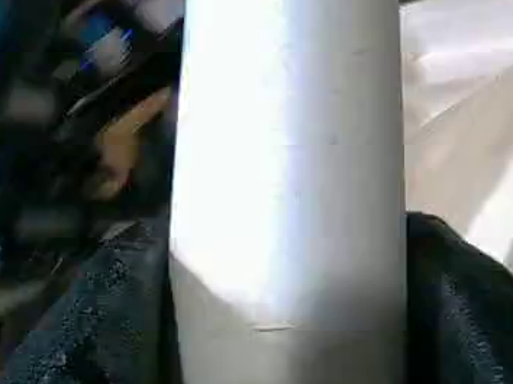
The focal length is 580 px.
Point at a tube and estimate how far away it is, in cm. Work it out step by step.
Pixel: (286, 135)
Edge pixels: (174, 193), (402, 189)
Apparent size = √((402 - 174)² + (193 - 189)²) = 228 px
True size ≈ 3.6 cm
Distance = focal length · true size / apparent size = 580 · 3.6 / 228 = 9.2 cm
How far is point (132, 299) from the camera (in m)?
0.079
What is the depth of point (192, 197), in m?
0.091
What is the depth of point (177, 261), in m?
0.090
